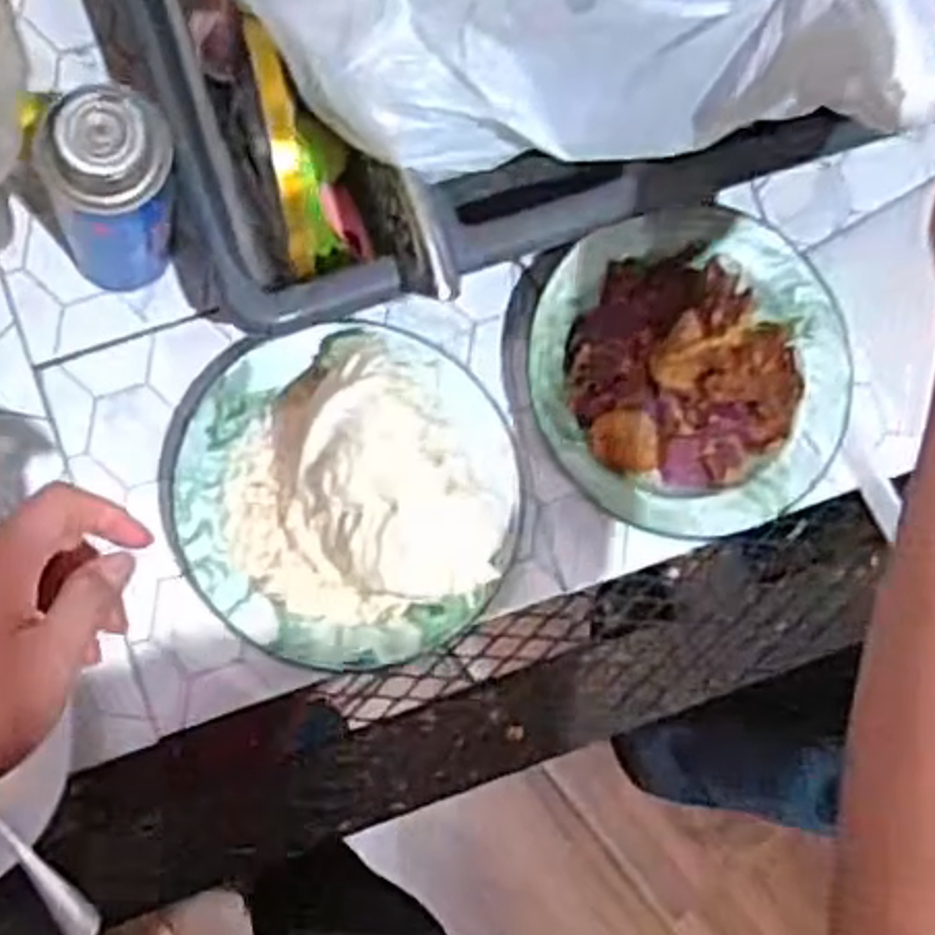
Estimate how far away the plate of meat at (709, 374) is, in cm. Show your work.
Opposite edges: (692, 206), (692, 542)
True size ~ 21.5 cm
Apparent size = 542 - 206 = 336 px
Focal length ~ 1160 px
Distance from the camera = focal length * true size / apparent size = 1160 * 21.5 / 336 = 74.2 cm
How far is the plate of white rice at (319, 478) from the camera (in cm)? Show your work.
Opposite edges: (159, 498), (524, 498)
True size ~ 21.5 cm
Apparent size = 524 - 159 = 365 px
Distance from the camera = focal length * true size / apparent size = 1160 * 21.5 / 365 = 68.3 cm
